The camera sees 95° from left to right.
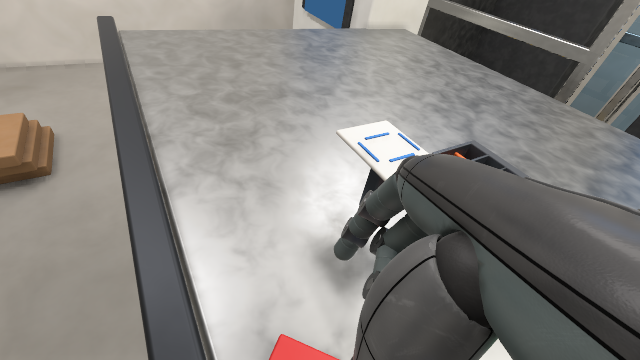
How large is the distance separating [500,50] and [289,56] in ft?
6.668

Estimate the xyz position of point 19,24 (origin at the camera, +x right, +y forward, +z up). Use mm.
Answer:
(-2319, 2272, 1200)

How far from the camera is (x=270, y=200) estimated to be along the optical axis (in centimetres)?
53.1

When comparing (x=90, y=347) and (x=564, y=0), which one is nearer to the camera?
(x=90, y=347)

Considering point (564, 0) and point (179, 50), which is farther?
point (564, 0)

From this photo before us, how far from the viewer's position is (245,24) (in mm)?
3098

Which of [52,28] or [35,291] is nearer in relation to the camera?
[35,291]

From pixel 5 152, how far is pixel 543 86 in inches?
127.19

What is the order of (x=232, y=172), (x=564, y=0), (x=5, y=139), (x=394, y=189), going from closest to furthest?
(x=394, y=189), (x=232, y=172), (x=5, y=139), (x=564, y=0)

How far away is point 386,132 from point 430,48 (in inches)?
46.87

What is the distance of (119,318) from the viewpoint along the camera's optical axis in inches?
44.33

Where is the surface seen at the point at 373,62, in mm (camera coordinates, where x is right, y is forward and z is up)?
(212, 1169, 466)

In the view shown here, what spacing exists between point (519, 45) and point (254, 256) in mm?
2606

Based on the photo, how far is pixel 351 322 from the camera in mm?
388

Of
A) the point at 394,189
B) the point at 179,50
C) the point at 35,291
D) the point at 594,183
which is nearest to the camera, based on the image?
the point at 394,189

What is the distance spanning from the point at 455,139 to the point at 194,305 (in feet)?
2.378

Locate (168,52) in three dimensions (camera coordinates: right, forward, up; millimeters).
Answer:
(-494, 959, 416)

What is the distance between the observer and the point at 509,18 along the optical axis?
2.201 meters

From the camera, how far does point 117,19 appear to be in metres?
2.547

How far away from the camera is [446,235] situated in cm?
9.5

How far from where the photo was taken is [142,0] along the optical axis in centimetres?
255.2

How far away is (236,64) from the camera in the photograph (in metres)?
0.964

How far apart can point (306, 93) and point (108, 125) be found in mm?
1803
